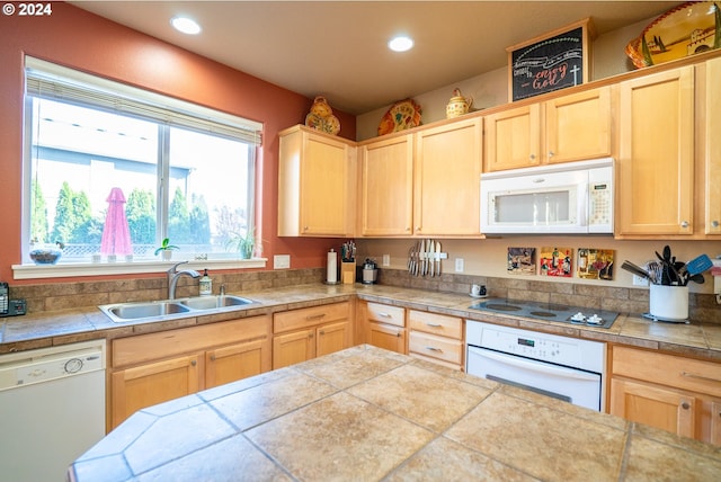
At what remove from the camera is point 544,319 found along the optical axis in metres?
1.91

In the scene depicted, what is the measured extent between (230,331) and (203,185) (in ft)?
4.01

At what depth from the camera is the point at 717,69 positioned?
1.65 meters

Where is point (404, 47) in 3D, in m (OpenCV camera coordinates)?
(0.30, -1.32, 2.36)

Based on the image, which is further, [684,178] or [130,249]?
[130,249]

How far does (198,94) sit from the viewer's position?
2.49 meters

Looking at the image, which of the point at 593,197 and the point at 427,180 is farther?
the point at 427,180

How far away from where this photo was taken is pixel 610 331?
5.51 feet

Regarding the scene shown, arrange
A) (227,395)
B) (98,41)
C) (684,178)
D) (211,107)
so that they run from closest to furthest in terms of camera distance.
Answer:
(227,395) < (684,178) < (98,41) < (211,107)

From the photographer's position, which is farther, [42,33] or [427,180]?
[427,180]

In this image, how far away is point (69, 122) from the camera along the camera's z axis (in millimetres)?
2064

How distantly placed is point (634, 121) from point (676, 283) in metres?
0.88

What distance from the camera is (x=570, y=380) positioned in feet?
5.82

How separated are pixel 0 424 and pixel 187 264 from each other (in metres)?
1.23

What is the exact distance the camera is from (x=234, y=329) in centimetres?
205

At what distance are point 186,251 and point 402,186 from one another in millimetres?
1757

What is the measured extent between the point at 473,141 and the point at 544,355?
148cm

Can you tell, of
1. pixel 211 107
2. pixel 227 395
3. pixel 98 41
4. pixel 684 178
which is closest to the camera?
pixel 227 395

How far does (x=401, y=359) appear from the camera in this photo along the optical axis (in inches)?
48.6

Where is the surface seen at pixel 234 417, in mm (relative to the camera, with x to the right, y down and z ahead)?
(-298, 418, 819)

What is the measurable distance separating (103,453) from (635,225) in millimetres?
2351

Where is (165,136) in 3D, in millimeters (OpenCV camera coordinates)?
(-1375, -733, 2430)

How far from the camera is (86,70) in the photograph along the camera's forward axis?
2.02 meters
